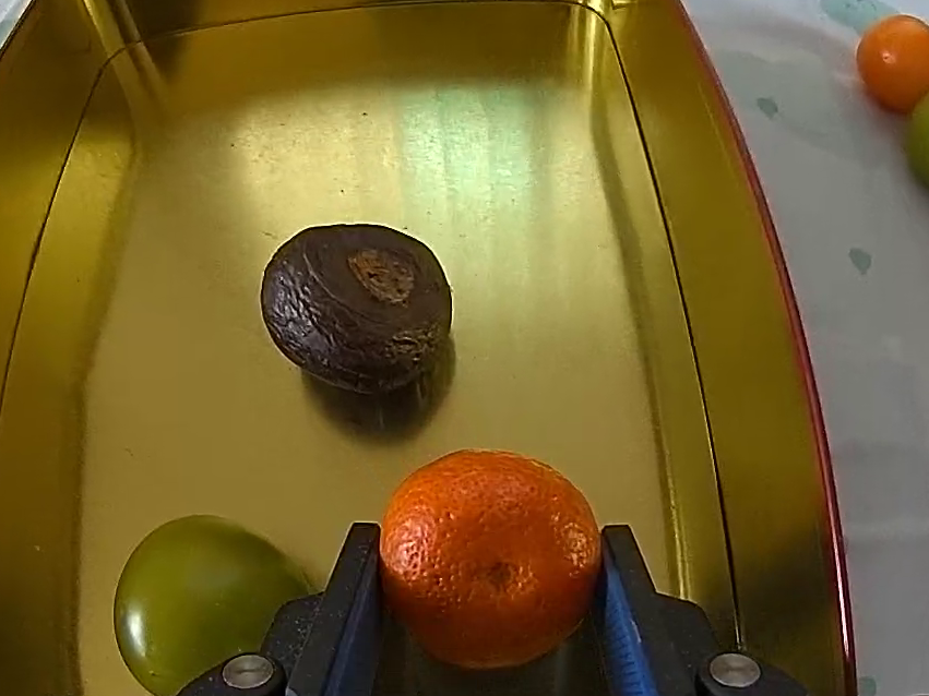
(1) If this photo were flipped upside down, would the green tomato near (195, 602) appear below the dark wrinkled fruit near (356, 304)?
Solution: No
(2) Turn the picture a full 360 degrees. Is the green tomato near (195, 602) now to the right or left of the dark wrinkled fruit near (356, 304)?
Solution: Left
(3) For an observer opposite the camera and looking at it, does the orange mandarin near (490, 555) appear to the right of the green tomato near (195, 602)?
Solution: No
